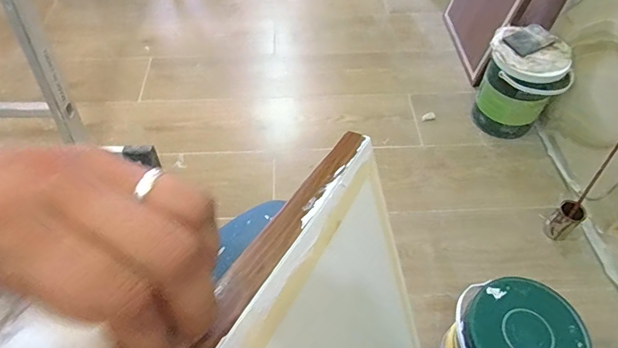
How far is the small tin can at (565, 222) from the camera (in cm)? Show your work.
Edges: (580, 205), (548, 237)
Actual size ≈ 10.0 cm
Size in the image = √((580 - 548)² + (237 - 205)²) = 45 px
Focal length ≈ 420 px
Distance from the camera = focal length × actual size / size in the image = 420 × 10.0 / 45 = 93.3 cm
